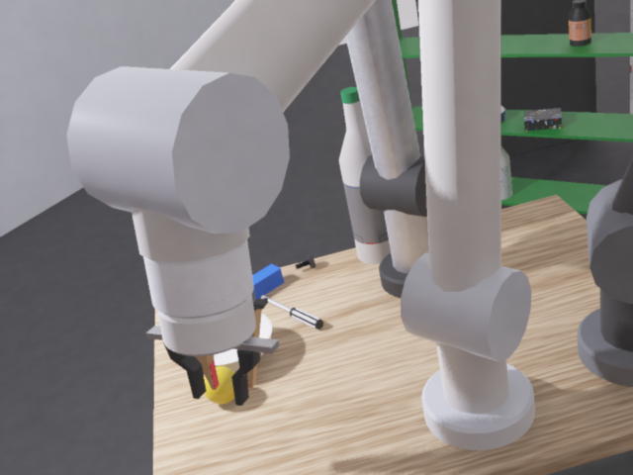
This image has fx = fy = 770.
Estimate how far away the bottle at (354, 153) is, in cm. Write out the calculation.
Physical size: about 30.3 cm
Endpoints: (342, 90), (376, 263)
Size in the image = sqrt((376 - 342)^2 + (263 - 90)^2) = 176 px
Depth = focal length * physical size / size in the image = 770 * 30.3 / 176 = 132.6 cm
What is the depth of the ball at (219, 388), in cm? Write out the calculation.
Physical size: about 4.8 cm
Endpoints: (219, 367), (219, 403)
Size in the image = 403 - 367 = 36 px
Depth = focal length * physical size / size in the image = 770 * 4.8 / 36 = 102.7 cm
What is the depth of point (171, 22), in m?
4.448
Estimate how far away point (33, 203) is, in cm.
385.0
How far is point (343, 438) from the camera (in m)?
0.968
